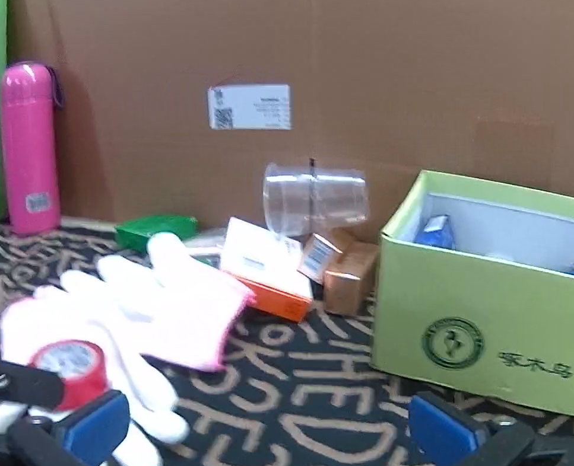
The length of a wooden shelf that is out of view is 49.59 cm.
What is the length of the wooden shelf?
The wooden shelf is 49.59 cm long.
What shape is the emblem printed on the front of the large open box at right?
Circular
What's the range from the camera to pixel (x=325, y=14)? Roughly is fine. Reply in plain English.
Pixel (x=325, y=14) has a depth from the camera of 34 cm.
How far does pixel (x=171, y=328) sit from the spot near (x=141, y=312)? Roughly is fine. Reply in plain English.
The spot near (x=141, y=312) and pixel (x=171, y=328) sit about 3 cm from each other.
Along the viewing direction, how far away is the lime green box near (x=557, y=335)? Roughly is fine. Reply in plain English.
The distance between the camera and the lime green box near (x=557, y=335) comes out to 19 cm.
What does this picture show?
A gripper reaches over a dark patterned cloth holding white and pink gloves, a pink bottle, a clear plastic cup, several small boxes and an open light green box, with a brown cardboard panel behind them.
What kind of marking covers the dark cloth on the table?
The dark cloth is printed with light-coloured lettering.
How far into the scene is the big cardboard box near (x=384, y=51), counting from the camera? Roughly is fine. Reply in plain English.
From the viewpoint of this photo, the big cardboard box near (x=384, y=51) is 34 cm away.
